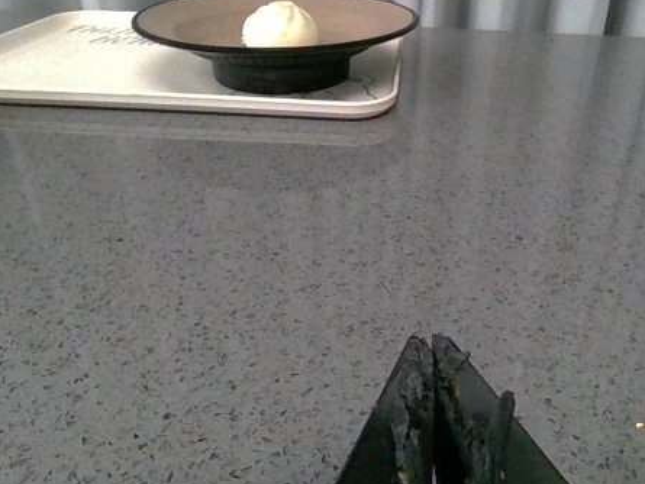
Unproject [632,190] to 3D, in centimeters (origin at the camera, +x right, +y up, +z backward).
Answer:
(17.4, 2.9, -30.9)

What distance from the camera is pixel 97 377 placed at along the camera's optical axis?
0.201 m

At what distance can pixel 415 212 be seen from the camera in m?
0.292

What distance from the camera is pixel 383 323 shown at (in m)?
0.219

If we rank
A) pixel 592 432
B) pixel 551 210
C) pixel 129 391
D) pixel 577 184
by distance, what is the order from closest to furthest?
pixel 592 432 → pixel 129 391 → pixel 551 210 → pixel 577 184

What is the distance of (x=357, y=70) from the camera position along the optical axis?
0.494 m

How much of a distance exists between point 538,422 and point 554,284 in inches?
3.06

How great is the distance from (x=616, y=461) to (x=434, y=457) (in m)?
0.109

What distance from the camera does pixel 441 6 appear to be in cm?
65.5

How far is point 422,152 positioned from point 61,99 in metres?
0.262

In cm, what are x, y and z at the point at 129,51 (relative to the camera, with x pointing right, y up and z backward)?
(-18.1, 18.0, -55.2)

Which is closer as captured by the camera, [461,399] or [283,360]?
[461,399]

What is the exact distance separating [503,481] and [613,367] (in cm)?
15.5

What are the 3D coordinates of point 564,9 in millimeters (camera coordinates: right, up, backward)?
(285, 274, -647)

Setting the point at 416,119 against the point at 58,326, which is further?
the point at 416,119

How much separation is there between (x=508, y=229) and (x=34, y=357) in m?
0.207

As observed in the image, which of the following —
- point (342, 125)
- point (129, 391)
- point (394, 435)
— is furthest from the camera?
point (342, 125)

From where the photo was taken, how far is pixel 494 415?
2.98 inches

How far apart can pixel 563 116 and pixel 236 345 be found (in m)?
0.317

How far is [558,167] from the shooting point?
0.336 meters

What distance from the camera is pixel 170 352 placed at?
210mm

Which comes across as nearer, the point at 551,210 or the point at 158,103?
the point at 551,210

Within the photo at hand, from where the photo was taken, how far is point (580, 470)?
16.3 cm
